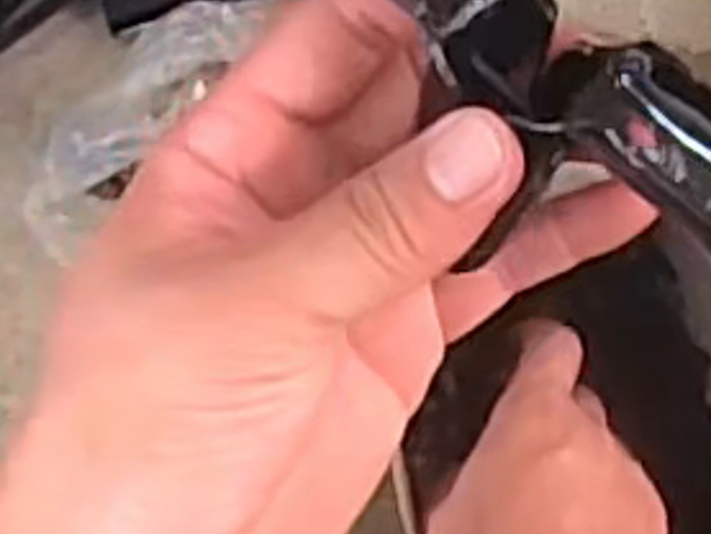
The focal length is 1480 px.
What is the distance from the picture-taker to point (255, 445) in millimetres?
286

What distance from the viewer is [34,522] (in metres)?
0.30

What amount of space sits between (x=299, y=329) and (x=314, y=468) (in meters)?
0.06

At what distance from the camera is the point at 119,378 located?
28.9cm

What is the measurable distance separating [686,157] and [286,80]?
0.280ft

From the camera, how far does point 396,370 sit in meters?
0.34

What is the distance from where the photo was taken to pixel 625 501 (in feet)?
1.84

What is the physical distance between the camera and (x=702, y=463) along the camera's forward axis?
64.3 centimetres

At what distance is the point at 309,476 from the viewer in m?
0.33

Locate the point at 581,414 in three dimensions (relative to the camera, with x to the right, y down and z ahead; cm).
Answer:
(8.7, 5.7, 57.1)

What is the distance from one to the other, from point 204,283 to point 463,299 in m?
0.08

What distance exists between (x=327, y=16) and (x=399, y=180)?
0.04m

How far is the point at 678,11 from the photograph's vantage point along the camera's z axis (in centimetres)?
67.9

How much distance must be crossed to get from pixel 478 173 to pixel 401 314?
0.219 ft

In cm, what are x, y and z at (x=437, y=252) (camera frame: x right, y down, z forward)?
(1.6, -0.3, 29.1)

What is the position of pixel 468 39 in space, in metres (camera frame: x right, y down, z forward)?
(0.023, -0.047, 0.304)

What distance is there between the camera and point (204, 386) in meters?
0.28
